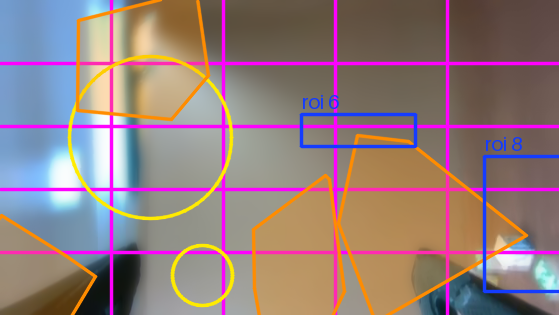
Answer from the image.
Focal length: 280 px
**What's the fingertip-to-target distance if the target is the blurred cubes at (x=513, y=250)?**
43.8 centimetres

